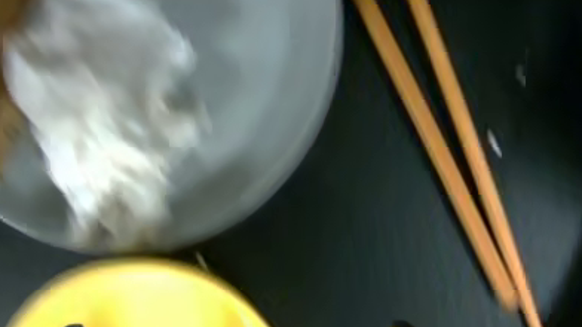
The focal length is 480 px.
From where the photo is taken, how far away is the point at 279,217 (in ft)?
0.726

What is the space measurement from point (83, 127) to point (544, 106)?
0.193 meters

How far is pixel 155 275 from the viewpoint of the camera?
18.8 cm

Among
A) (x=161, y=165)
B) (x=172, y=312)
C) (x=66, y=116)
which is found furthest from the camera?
(x=172, y=312)

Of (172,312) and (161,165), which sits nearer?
(161,165)

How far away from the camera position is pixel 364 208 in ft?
0.731

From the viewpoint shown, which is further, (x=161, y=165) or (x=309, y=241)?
(x=309, y=241)

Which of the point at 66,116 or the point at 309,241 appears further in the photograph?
the point at 309,241

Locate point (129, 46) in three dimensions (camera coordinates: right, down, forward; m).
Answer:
(-0.062, -0.045, 0.182)

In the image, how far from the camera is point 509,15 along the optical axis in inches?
8.59

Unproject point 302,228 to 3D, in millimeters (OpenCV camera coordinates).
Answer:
(5, 30, 222)

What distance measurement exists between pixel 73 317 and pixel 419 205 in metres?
0.160

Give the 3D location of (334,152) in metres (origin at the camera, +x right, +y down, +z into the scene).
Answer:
(0.019, -0.005, 0.220)

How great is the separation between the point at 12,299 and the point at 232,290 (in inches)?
4.38

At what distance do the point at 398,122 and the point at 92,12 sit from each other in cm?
13.5

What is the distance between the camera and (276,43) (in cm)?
21.2

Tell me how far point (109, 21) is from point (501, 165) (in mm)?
176

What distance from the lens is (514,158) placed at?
0.223 metres

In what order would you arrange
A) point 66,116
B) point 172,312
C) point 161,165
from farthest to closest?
point 172,312 → point 161,165 → point 66,116

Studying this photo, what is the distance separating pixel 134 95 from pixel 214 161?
49 millimetres

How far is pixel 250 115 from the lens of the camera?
0.214 m

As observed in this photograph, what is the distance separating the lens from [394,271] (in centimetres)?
22.6

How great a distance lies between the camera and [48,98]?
0.169m
